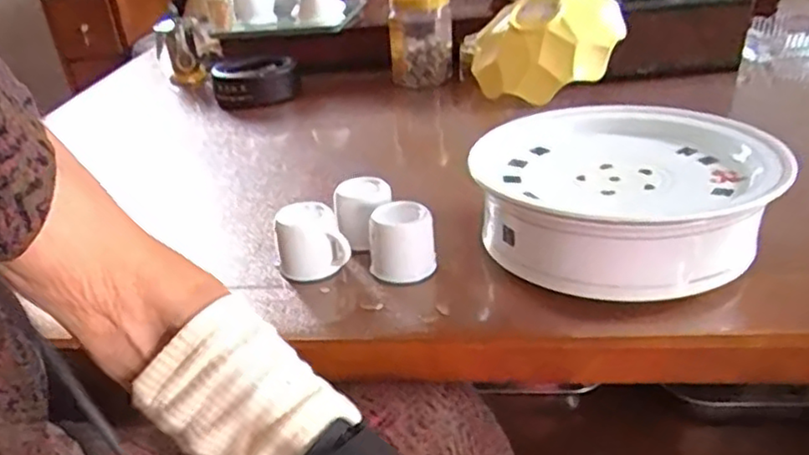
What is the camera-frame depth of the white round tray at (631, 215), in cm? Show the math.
Edge pixels: (468, 172), (797, 172)
Actual span parallel to the image plane ≈ 26.5 cm
Apparent span = 797 - 468 = 329 px
Focal length ≈ 660 px
Distance from the camera = focal length · actual span / apparent span = 660 · 26.5 / 329 = 53.2 cm
